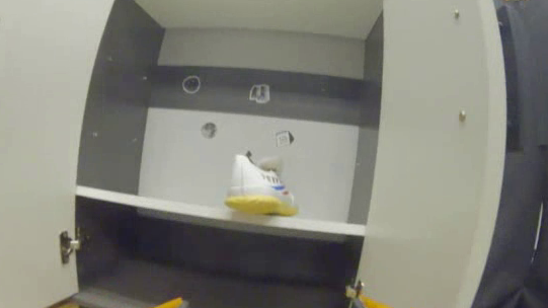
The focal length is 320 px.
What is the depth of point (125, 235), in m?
0.662
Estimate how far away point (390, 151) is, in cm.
36.8
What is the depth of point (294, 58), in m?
0.709
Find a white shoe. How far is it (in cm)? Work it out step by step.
Pixel: (257, 189)
Edge pixels: (232, 179), (289, 191)
Size in pixels = √((289 - 232)² + (191 - 179)²) = 58 px
True size ≈ 8.4 cm
Distance = focal length · true size / size in pixels = 320 · 8.4 / 58 = 46.3 cm
